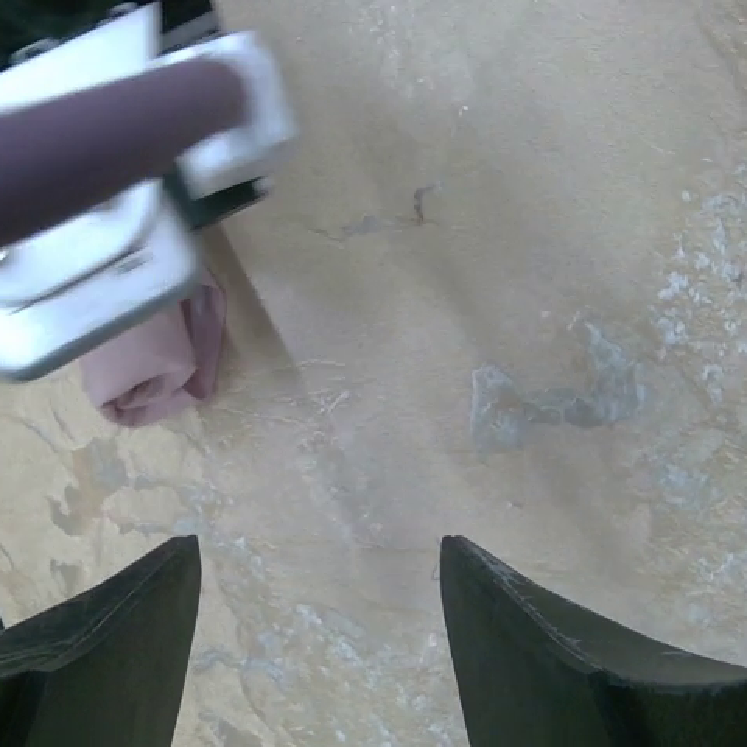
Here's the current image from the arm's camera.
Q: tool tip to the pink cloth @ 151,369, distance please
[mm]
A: around 106 millimetres
